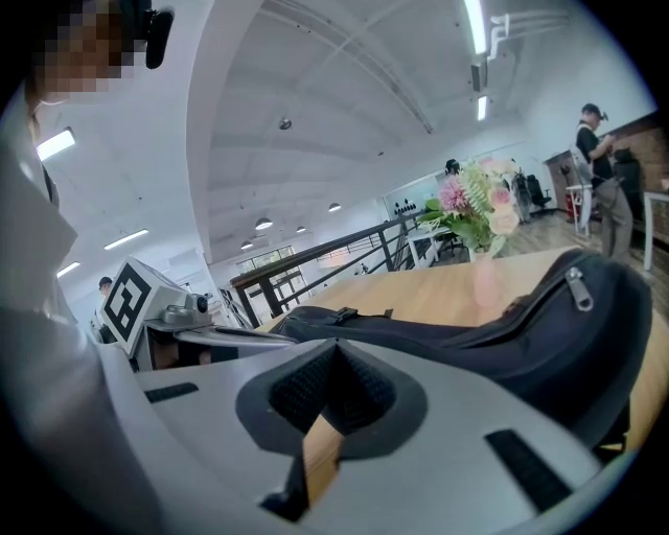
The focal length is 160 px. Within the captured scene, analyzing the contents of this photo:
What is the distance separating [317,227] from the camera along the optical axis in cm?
643.0

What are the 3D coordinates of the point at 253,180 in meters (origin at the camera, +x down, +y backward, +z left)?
(-2.278, -3.740, 2.278)

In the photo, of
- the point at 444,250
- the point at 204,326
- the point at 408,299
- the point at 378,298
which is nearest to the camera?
the point at 204,326

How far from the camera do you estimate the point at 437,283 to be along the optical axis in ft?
1.597

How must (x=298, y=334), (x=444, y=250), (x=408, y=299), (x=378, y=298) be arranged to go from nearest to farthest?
(x=298, y=334) → (x=408, y=299) → (x=378, y=298) → (x=444, y=250)

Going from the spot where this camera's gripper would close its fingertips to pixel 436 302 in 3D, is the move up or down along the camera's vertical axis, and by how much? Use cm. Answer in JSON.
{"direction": "down", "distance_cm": 5.8}

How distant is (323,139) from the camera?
11.104 ft

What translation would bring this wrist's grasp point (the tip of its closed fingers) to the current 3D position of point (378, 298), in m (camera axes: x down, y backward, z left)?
(0.079, -0.461, -0.165)

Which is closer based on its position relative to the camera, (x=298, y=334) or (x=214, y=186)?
(x=298, y=334)

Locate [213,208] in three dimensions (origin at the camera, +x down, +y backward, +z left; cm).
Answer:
(-162.7, -385.0, 365.0)

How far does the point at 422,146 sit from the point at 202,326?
6259 millimetres

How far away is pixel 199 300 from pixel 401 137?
619.7cm

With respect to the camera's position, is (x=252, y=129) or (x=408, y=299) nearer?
(x=408, y=299)

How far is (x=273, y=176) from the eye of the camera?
399.2cm

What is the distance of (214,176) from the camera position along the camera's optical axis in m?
2.897

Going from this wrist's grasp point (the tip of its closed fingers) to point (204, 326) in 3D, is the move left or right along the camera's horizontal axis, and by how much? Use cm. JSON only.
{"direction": "left", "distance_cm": 13.4}

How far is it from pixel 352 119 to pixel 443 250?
364.8 cm

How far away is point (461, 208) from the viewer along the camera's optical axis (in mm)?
212

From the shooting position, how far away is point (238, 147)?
8.321ft

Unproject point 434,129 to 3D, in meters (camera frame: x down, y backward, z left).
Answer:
(-4.157, -3.505, -3.030)

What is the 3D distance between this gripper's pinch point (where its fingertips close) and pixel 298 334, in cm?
13.2

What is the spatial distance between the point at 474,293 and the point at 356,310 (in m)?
0.348

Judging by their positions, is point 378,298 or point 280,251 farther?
point 280,251

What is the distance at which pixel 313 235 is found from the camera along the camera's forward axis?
642.4 centimetres

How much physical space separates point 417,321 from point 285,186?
5.393 metres

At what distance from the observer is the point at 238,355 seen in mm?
103

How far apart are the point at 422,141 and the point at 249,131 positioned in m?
5.006
